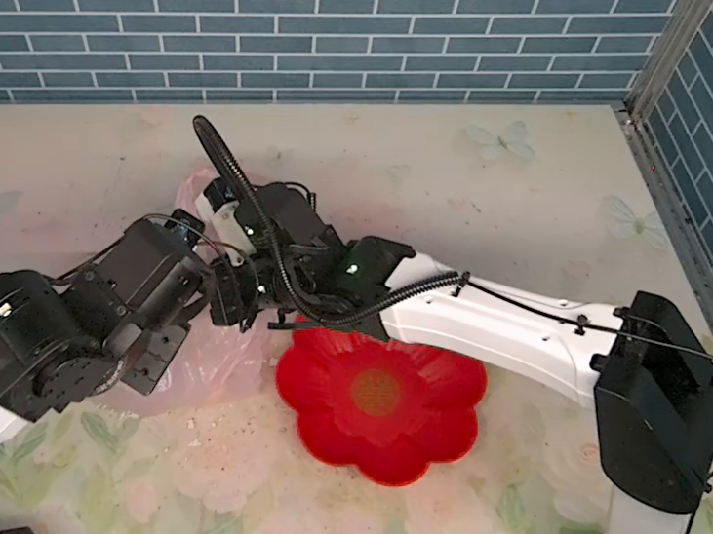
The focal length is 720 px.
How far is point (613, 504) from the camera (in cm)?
57.5
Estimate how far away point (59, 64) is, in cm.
120.9
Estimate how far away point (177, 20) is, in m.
1.139
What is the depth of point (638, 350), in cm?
52.7
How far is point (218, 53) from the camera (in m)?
1.187
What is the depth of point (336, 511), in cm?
82.4
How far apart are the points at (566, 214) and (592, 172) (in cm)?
11.8
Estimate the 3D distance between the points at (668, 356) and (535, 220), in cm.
59.7
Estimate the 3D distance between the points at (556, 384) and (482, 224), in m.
0.592
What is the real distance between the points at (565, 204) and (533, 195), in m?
0.050
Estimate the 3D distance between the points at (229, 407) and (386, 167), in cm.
46.4
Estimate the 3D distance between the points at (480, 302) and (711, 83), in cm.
77.2
